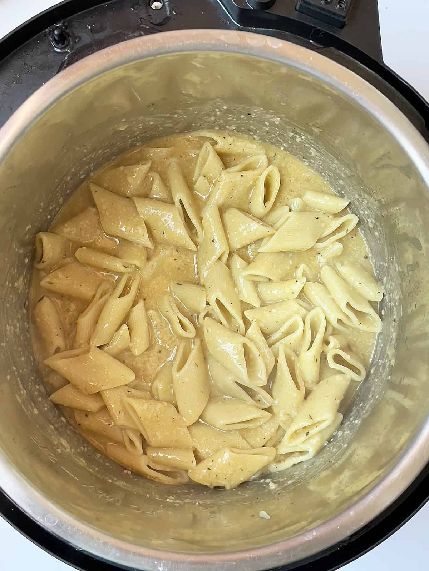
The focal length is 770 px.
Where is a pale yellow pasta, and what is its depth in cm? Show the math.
Position in the image: (90, 369)
Opposite edges: (44, 360), (135, 377)
Size in the image = √((135 − 44)² + (377 − 360)²) = 93 px
Real size ≈ 5.0 cm
Distance from the camera = focal length × real size ÷ size in the image = 770 × 5.0 ÷ 93 = 41.4 cm
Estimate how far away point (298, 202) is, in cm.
44.7
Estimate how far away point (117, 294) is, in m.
0.430
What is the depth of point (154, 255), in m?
0.444
